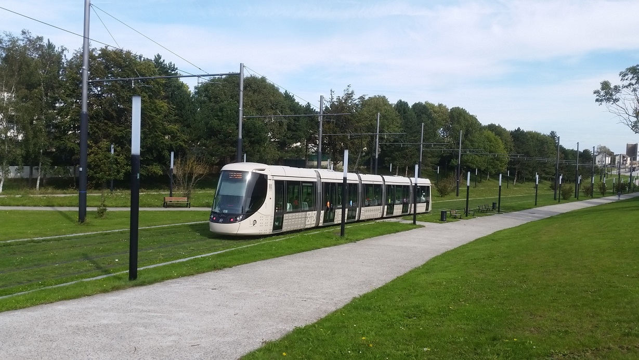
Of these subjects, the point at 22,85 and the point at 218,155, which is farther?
the point at 218,155

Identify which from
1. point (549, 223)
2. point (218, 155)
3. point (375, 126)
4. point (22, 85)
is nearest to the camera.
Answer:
point (549, 223)

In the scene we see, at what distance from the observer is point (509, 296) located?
887 centimetres

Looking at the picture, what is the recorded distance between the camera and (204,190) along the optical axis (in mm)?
50312

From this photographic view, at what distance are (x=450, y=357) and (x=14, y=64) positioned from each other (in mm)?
51997

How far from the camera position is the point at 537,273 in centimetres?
1104

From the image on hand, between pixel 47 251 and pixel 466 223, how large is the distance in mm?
23700

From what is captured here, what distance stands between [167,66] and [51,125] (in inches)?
867

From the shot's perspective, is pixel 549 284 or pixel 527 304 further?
pixel 549 284

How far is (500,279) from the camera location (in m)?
10.8

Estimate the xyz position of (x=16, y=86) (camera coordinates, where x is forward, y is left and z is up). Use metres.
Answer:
(48.31, 27.33, 8.43)

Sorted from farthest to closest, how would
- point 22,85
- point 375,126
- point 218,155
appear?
point 375,126 → point 218,155 → point 22,85

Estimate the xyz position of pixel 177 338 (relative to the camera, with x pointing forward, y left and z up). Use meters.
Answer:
(6.73, 1.79, -2.00)

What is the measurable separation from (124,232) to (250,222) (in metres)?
4.98

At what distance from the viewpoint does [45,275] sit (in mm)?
11352

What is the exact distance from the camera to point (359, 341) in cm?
657

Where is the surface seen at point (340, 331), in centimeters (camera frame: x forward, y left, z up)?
(708, -28, -201)

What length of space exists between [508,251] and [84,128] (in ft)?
52.2

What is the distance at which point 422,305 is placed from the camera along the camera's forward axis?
846 centimetres

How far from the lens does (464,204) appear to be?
54.5 metres

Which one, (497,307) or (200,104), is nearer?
(497,307)

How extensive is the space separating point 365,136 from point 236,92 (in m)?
18.7

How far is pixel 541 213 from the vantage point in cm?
4400
